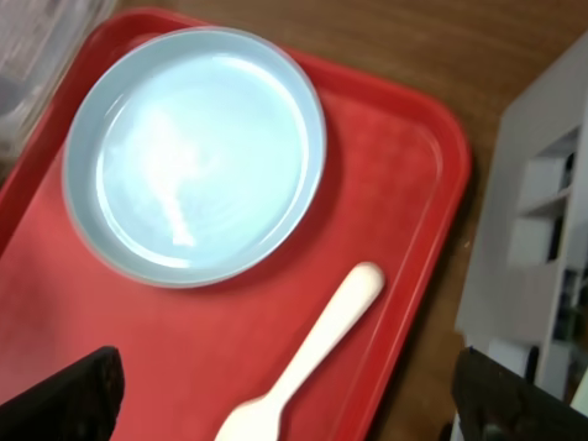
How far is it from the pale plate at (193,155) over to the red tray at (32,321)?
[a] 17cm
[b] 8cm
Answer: [a]
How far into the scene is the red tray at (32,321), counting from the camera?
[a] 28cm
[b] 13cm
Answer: [a]
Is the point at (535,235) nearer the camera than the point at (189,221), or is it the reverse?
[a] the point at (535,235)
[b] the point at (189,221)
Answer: [a]
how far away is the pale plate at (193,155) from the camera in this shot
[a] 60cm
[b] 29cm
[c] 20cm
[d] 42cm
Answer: [b]
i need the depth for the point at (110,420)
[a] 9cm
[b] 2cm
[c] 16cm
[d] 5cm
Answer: [a]
